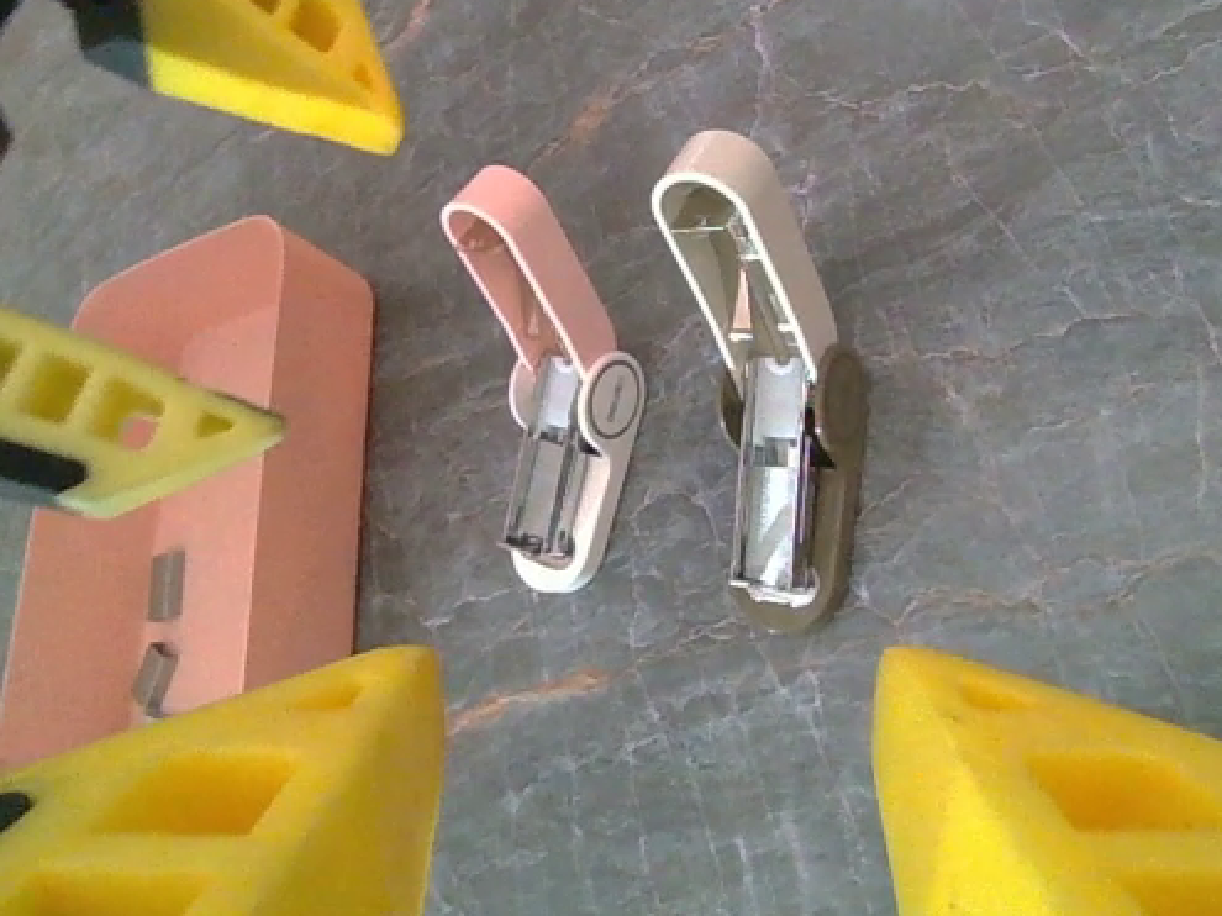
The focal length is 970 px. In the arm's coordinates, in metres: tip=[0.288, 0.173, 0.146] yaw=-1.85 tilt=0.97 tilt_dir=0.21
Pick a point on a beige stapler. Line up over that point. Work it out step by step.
Beige stapler: at (766, 401)
Going straight down, the gripper lands at: (1023, 692)
Error right in the image ~ -0.043 m
Error up in the image ~ 0.063 m
Image right, in the arm's axes = (cos(yaw), sin(yaw)) = (cos(-1.85), sin(-1.85)) = (-0.276, -0.961)
Image up, in the arm's axes = (-sin(yaw), cos(yaw)) = (0.961, -0.276)
Move = error right * image right + error up * image up = -0.043 * (-0.276, -0.961) + 0.063 * (0.961, -0.276) = (0.072, 0.024) m
New position = tip + move = (0.288, 0.173) + (0.072, 0.024) = (0.360, 0.197) m
Length of the move = sqrt(0.072**2 + 0.024**2) = 0.076 m
Lined up already (within 0.02 m)? 0.076 >= 0.02, so no
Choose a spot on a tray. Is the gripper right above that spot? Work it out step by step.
Tray: at (314, 425)
Going straight down, the gripper lands at: (1023, 692)
Error right in the image ~ -0.194 m
Error up in the image ~ 0.078 m
Image right, in the arm's axes = (cos(yaw), sin(yaw)) = (cos(-1.85), sin(-1.85)) = (-0.276, -0.961)
Image up, in the arm's axes = (-sin(yaw), cos(yaw)) = (0.961, -0.276)
Move = error right * image right + error up * image up = -0.194 * (-0.276, -0.961) + 0.078 * (0.961, -0.276) = (0.129, 0.165) m
New position = tip + move = (0.288, 0.173) + (0.129, 0.165) = (0.417, 0.338) m
Length of the move = sqrt(0.129**2 + 0.165**2) = 0.209 m
Lined up (within 0.02 m)? 0.209 >= 0.02, so no
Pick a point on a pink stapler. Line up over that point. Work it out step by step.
Pink stapler: at (554, 393)
Going straight down, the gripper lands at: (1023, 692)
Error right in the image ~ -0.105 m
Error up in the image ~ 0.075 m
Image right, in the arm's axes = (cos(yaw), sin(yaw)) = (cos(-1.85), sin(-1.85)) = (-0.276, -0.961)
Image up, in the arm's axes = (-sin(yaw), cos(yaw)) = (0.961, -0.276)
Move = error right * image right + error up * image up = -0.105 * (-0.276, -0.961) + 0.075 * (0.961, -0.276) = (0.101, 0.080) m
New position = tip + move = (0.288, 0.173) + (0.101, 0.080) = (0.389, 0.253) m
Length of the move = sqrt(0.101**2 + 0.080**2) = 0.129 m
Lined up already (within 0.02 m)? 0.129 >= 0.02, so no
